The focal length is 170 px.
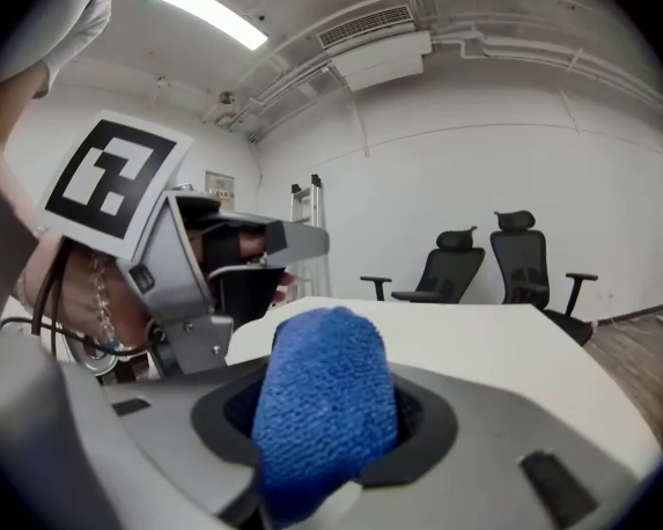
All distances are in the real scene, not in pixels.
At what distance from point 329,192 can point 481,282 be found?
1.92 m

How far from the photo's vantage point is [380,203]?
1783 millimetres

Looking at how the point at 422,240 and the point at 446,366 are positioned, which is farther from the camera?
the point at 422,240

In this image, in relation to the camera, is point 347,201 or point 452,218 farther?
point 347,201

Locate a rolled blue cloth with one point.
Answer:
[322, 375]

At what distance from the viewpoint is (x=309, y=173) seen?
2143mm

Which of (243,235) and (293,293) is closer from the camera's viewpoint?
(243,235)

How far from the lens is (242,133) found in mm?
2247

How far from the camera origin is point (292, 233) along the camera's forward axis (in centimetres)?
11.7

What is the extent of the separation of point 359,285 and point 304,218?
1.03m

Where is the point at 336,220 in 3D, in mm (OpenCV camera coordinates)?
(56, -530, 2036)

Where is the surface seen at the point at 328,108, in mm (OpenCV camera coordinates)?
(-34, -2133, 1905)

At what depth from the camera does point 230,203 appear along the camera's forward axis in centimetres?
221.1

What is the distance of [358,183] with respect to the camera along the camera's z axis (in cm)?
186.9

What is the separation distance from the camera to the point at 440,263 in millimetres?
1183

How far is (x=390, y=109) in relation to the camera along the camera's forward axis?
157.4 centimetres

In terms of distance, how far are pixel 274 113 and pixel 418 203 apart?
2.42m

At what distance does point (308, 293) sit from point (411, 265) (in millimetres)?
1267
